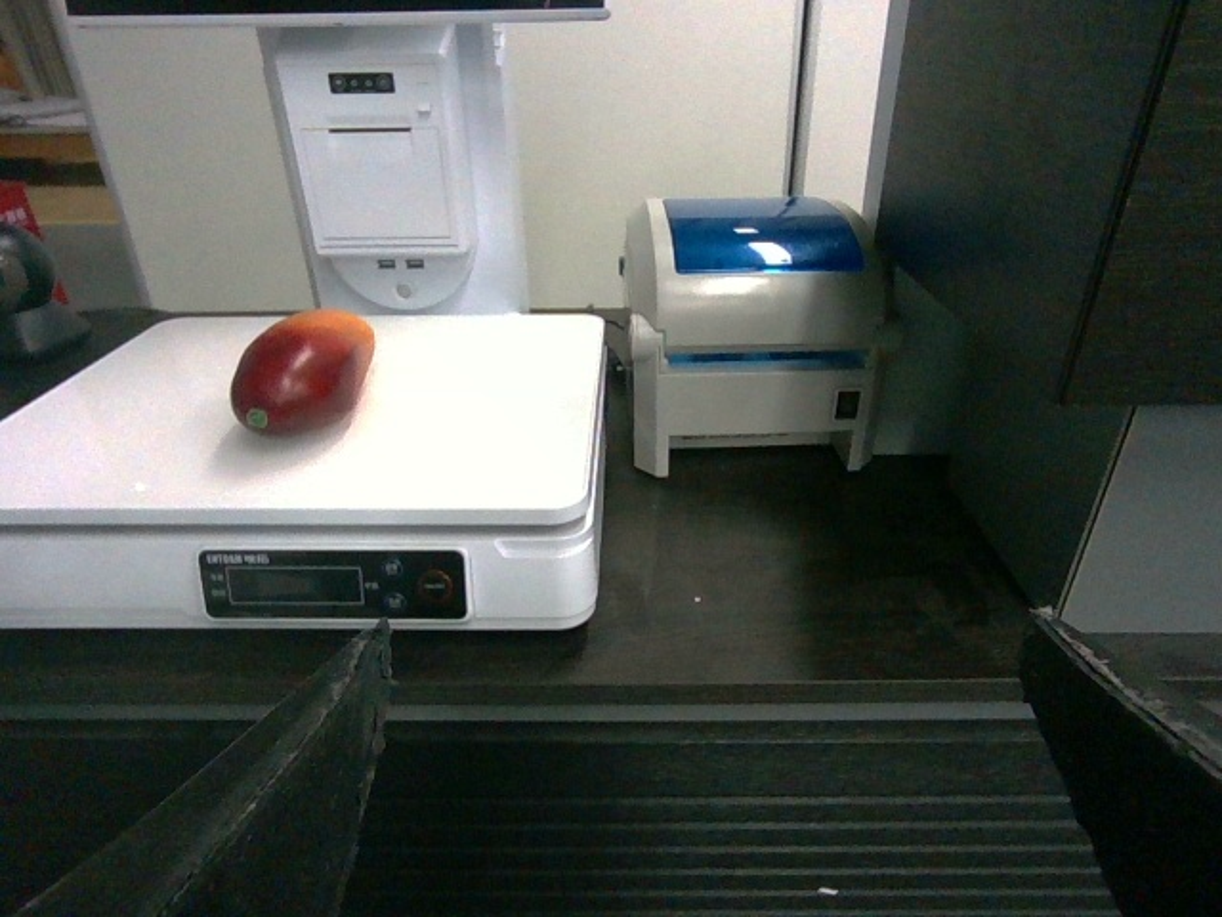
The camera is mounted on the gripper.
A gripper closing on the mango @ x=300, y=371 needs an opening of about 67 millimeters.
